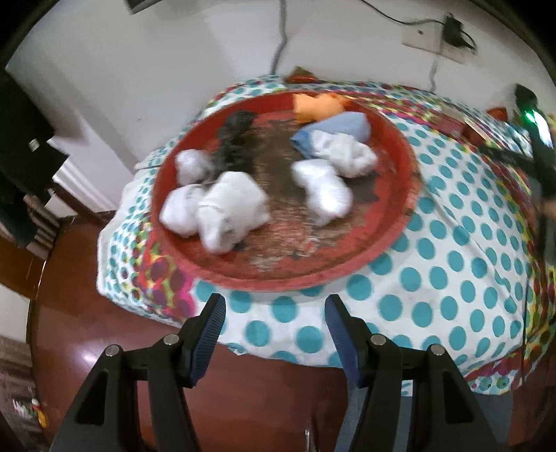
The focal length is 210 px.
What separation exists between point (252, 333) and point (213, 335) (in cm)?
9.4

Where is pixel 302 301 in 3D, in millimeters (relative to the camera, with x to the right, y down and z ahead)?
(25, 55, 184)

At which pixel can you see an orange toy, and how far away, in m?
[316,106], 0.257 m

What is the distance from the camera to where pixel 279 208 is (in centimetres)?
23.3

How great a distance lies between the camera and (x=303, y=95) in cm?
26.3

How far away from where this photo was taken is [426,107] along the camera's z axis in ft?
0.95

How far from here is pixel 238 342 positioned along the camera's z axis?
17.8 cm

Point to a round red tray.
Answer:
[362, 248]

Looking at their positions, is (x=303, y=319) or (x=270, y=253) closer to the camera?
(x=303, y=319)

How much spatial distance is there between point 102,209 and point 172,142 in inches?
40.87

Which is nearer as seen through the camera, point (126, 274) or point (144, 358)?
point (144, 358)

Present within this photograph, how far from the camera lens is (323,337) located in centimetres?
16.6

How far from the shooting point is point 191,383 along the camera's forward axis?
2.38 inches

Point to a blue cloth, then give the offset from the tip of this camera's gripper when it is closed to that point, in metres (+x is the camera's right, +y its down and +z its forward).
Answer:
[341, 127], offset (0.082, -0.173, 0.098)

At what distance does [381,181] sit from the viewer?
0.740ft

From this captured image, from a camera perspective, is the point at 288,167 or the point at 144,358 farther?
the point at 288,167

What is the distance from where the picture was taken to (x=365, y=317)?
0.546ft

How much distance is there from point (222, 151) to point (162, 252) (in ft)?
0.48

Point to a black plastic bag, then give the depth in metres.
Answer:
[236,146], 0.245 metres

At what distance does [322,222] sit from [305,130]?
0.13 meters

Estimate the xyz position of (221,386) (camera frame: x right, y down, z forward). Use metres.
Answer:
(-0.207, 0.568, 0.671)

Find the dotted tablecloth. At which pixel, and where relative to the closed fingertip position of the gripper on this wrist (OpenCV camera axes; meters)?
(434, 278), offset (0.159, 0.004, 0.035)
